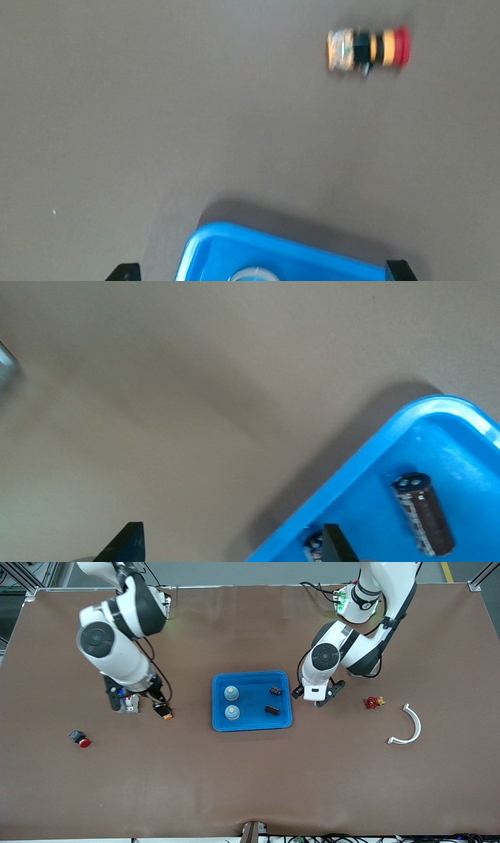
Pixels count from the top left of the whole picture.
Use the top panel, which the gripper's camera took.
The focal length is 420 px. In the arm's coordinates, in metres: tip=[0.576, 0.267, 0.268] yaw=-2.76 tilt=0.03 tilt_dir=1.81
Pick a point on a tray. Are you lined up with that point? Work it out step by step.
Tray: pixel (196, 262)
Where the gripper would land: (278, 138)
Gap right in the picture ≈ -0.086 m
Gap up in the picture ≈ -0.122 m
Picture right, in the arm's axes = (cos(yaw), sin(yaw)) = (cos(-2.76), sin(-2.76)) = (-0.928, -0.372)
Picture up, in the arm's axes = (-sin(yaw), cos(yaw)) = (0.372, -0.928)
Move = gap right × picture right + gap up × picture up = -0.086 × (-0.928, -0.372) + (-0.122) × (0.372, -0.928) = (0.034, 0.145) m
Target = tip + move = (0.576, 0.267) + (0.034, 0.145) = (0.610, 0.412) m
Length of the move = √(0.034² + 0.145²) = 0.149 m
Lined up (within 0.02 m)? 0.149 ≥ 0.02, so no
